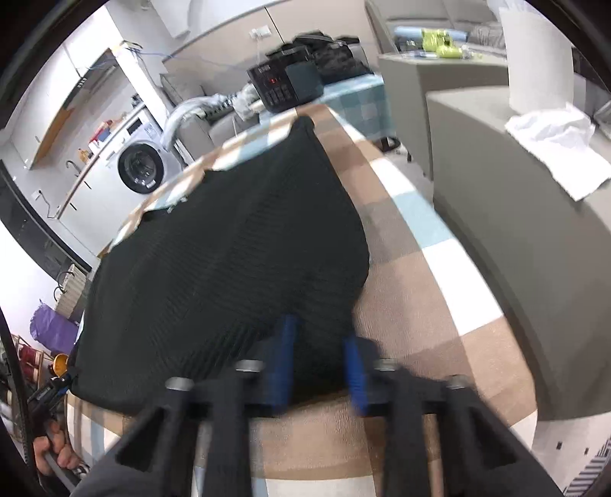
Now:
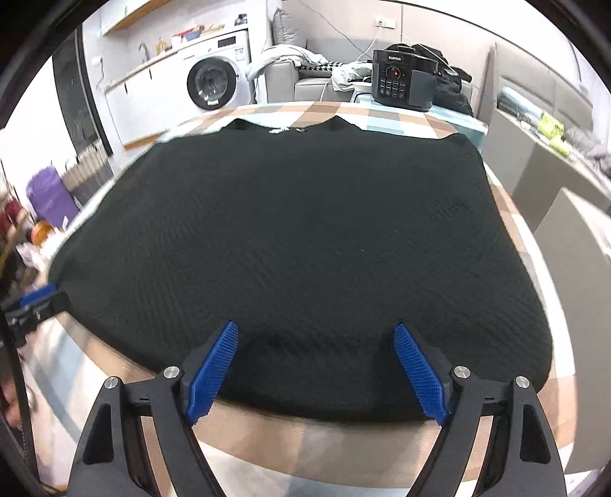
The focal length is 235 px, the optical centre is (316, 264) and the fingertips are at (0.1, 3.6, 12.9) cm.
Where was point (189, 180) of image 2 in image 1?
[126, 283]
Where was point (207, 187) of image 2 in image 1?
[133, 284]
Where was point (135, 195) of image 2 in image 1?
[100, 309]
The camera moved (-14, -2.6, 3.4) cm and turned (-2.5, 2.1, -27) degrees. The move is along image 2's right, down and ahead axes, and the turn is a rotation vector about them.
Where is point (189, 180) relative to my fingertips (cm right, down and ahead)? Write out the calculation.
In image 1: (126, 283)
Lens distortion: too large to triangulate
Estimated depth ≈ 22.3 cm
Right of the camera ≈ -14.3 cm
Down from the camera ≈ -9.4 cm
Offset = (right, down, depth) - fingertips = (-14.3, -9.4, 22.3) - (0.1, 3.6, 12.9) = (-14.4, -13.0, 9.4) cm
Between the fingers? no
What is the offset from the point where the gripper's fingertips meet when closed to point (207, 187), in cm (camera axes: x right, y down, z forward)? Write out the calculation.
In image 1: (133, 284)
Lens distortion: too large to triangulate
Estimated depth ≈ 21.3 cm
Right of the camera ≈ -11.2 cm
Down from the camera ≈ -7.9 cm
Offset = (right, down, depth) - fingertips = (-11.2, -7.9, 21.3) - (0.1, 3.6, 12.9) = (-11.3, -11.5, 8.4) cm
Between the fingers? no
